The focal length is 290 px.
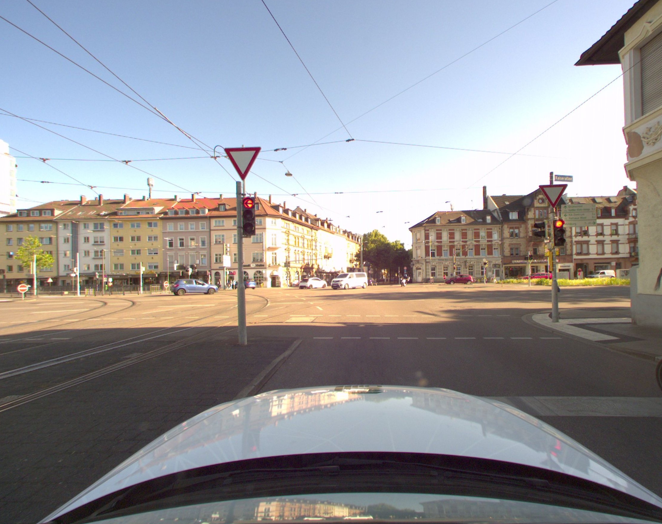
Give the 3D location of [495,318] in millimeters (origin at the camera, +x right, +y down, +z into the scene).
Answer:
(5700, 1909, 9485)

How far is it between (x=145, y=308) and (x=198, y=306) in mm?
2523

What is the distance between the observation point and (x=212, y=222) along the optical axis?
6095 cm

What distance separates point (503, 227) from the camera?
54874 mm

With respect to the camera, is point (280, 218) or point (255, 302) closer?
point (255, 302)

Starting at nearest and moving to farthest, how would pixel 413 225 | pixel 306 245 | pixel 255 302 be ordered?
pixel 255 302 < pixel 413 225 < pixel 306 245

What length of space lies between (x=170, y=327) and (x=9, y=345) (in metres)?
3.19

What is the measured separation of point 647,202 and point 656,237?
91 centimetres

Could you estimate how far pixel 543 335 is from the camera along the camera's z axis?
6784mm

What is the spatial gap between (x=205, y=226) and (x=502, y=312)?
59.9 meters

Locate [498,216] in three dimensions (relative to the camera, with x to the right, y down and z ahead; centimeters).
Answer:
(3383, -901, 5617)

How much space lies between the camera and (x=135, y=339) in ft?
24.4

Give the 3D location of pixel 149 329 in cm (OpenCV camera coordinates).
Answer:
(-521, 194, 883)

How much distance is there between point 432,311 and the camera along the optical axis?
11.5 metres

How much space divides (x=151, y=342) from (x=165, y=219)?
62660 mm

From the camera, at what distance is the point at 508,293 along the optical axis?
65.0ft

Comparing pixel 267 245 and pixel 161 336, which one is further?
pixel 267 245

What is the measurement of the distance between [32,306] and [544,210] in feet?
232

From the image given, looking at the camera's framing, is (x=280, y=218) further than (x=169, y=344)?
Yes

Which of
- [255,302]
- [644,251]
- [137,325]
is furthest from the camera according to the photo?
[255,302]

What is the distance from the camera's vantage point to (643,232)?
6.81 metres

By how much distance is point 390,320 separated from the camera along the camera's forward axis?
936 cm

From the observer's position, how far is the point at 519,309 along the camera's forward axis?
458 inches
